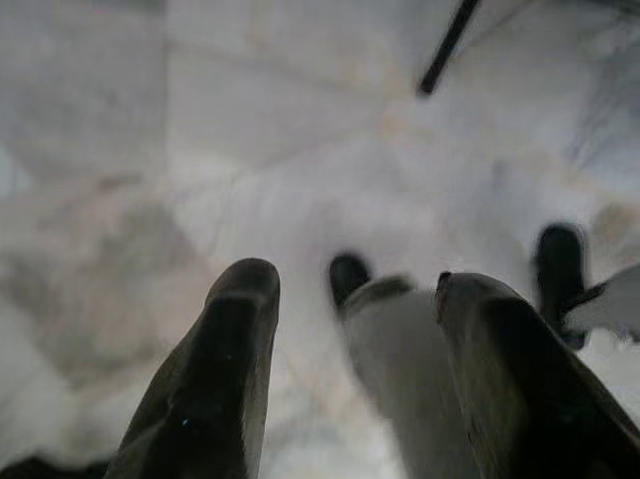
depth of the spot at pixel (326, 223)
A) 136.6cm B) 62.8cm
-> B
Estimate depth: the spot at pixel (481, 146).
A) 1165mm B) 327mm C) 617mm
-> C
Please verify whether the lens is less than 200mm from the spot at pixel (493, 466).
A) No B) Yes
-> B
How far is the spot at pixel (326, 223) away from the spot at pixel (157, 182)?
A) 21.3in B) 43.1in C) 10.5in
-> C
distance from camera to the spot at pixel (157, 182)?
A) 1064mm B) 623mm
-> B
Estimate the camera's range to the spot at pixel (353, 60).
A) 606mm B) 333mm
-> A
